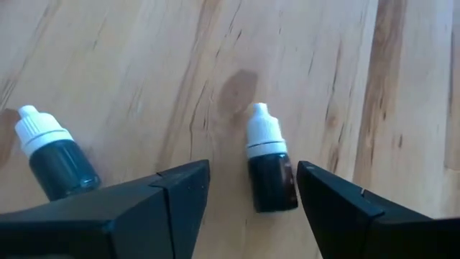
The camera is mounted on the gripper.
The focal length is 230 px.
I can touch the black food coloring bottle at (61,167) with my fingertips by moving 0.081m left, 0.008m up and 0.014m back.
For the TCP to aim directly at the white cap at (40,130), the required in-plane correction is 0.093m left and 0.021m up.
